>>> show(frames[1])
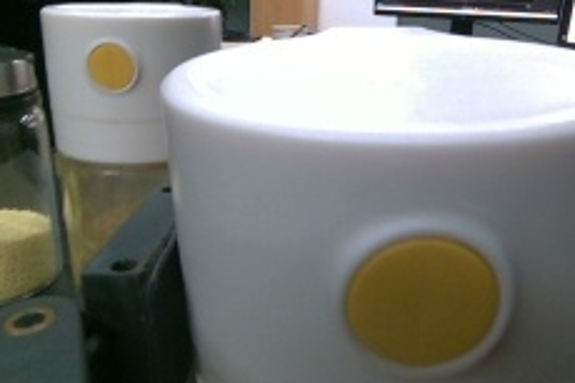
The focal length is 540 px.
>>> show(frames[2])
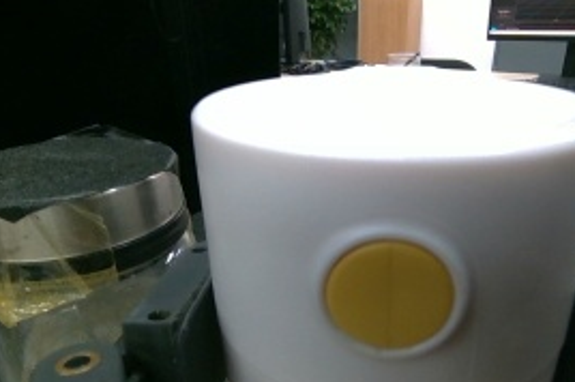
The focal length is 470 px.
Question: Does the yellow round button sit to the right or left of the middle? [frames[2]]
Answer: Right

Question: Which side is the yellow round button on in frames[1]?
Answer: Left

